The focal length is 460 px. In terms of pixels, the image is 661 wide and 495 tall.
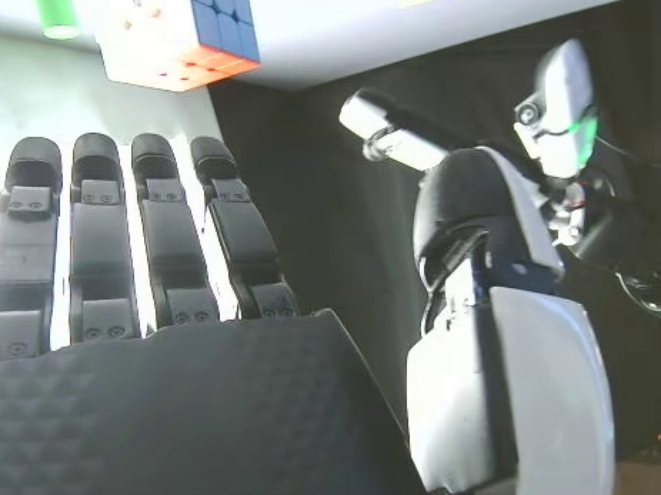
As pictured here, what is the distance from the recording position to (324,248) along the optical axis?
91.7 centimetres

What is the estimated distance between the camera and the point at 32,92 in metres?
0.48

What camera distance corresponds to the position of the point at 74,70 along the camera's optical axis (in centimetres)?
52.6

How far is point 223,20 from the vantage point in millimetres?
374

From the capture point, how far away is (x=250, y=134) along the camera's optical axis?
0.87 meters

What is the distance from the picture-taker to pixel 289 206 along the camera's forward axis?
0.91 meters

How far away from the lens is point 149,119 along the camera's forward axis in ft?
2.01

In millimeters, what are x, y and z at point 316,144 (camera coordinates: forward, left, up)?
(942, 30, 203)

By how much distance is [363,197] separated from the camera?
0.93 metres

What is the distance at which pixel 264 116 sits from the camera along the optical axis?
35.38 inches

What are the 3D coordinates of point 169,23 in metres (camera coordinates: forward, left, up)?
(0.349, 0.121, 0.169)

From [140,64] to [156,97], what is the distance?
0.30 metres

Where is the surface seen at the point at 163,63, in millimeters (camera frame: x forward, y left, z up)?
(365, 132, 146)
